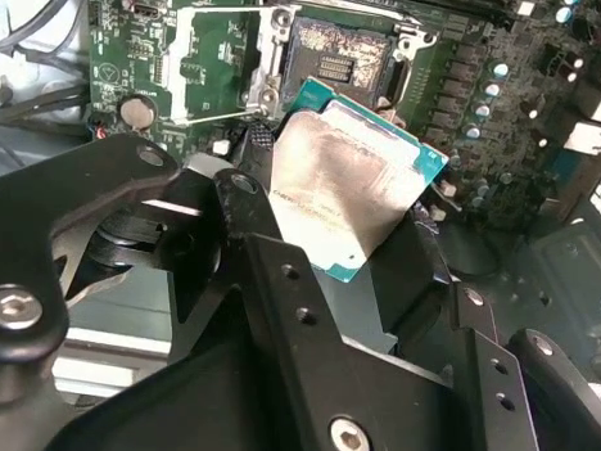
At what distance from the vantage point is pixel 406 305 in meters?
0.130

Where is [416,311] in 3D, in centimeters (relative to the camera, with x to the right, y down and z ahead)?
(2.9, 2.1, 12.6)

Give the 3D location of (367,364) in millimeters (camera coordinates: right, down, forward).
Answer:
(11, 23, 86)

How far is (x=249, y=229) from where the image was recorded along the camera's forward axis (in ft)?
0.320

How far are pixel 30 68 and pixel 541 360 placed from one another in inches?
13.07

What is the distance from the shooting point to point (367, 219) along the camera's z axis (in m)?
0.142

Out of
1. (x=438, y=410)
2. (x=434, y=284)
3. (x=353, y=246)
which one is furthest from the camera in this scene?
(x=353, y=246)

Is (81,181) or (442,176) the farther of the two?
(442,176)

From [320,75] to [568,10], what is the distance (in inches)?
5.39

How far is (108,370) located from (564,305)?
0.234 metres

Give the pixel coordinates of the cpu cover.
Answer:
(181, 67)

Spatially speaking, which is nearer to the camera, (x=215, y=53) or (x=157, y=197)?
(x=157, y=197)

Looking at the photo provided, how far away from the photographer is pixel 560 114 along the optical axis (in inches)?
11.87

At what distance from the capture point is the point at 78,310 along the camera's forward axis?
0.231 metres

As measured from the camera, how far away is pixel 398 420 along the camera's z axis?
78mm

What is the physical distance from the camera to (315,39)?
28.4 centimetres

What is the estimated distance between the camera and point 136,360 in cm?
22.5

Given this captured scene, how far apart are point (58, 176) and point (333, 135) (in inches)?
2.76
